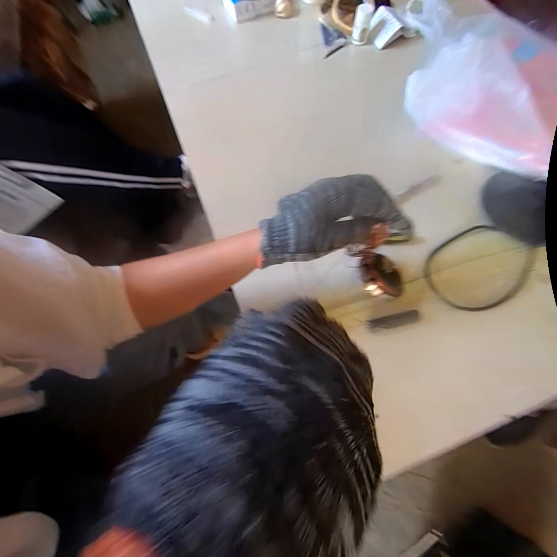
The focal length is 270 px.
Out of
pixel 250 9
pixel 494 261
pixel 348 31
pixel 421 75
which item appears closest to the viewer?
pixel 494 261

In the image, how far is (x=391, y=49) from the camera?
611 mm

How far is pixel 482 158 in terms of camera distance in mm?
478

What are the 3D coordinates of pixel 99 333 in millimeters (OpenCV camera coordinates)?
(-200, 61, 301)

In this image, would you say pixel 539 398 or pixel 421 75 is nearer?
pixel 539 398

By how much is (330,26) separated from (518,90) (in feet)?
1.40

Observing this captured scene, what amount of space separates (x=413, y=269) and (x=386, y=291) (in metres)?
0.10

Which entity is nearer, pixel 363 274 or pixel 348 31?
pixel 363 274

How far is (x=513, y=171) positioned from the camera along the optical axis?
0.46 metres

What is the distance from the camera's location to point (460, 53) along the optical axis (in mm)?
445

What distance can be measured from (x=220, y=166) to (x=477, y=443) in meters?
1.02

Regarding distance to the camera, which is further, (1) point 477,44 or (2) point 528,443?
(2) point 528,443

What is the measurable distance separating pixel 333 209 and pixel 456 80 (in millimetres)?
430

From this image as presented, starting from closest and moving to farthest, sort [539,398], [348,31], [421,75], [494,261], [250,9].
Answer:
[539,398], [494,261], [421,75], [348,31], [250,9]

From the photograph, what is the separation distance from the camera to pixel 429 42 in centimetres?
59.4

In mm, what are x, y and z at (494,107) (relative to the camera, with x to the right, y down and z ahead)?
(367, -291, 460)

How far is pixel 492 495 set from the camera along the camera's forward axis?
2.074ft

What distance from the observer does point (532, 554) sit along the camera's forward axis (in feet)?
1.75

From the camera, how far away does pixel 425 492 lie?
68.8 cm

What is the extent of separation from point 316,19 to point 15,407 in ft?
2.92

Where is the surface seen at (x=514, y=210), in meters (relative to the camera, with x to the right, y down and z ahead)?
(0.386, -0.111, 0.441)

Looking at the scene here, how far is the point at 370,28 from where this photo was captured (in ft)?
1.94

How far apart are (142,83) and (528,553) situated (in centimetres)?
212.1
